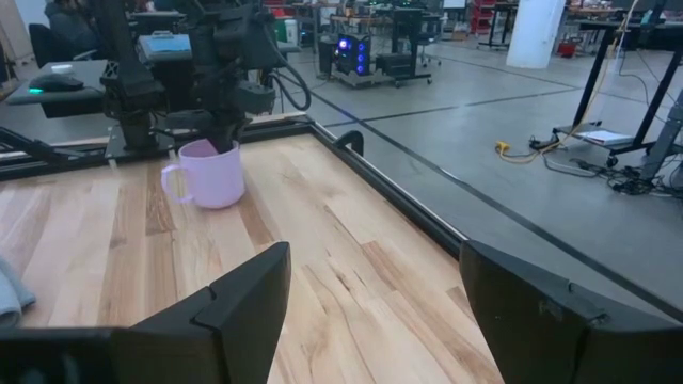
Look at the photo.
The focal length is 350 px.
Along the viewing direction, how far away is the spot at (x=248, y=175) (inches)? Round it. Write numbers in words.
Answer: twenty-five inches
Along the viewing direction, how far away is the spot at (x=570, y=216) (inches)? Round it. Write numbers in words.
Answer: eighty-three inches
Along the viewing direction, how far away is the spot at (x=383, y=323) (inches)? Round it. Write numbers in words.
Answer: fourteen inches
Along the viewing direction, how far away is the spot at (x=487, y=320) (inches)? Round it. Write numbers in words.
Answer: four inches
